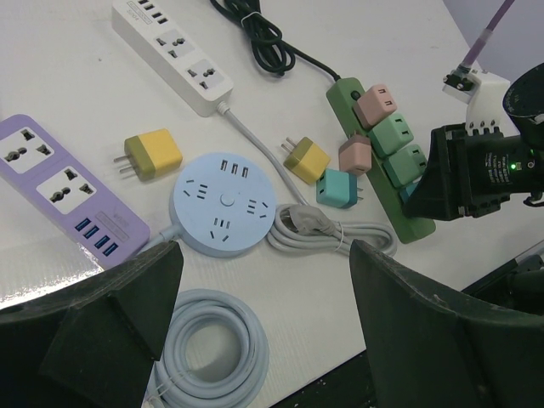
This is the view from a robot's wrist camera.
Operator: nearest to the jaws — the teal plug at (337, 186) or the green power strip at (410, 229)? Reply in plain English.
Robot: Closest is the teal plug.
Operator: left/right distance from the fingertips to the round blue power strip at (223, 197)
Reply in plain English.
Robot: Roughly 49 millimeters left.
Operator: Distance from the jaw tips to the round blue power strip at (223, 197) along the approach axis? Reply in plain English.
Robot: Something like 137 millimeters.
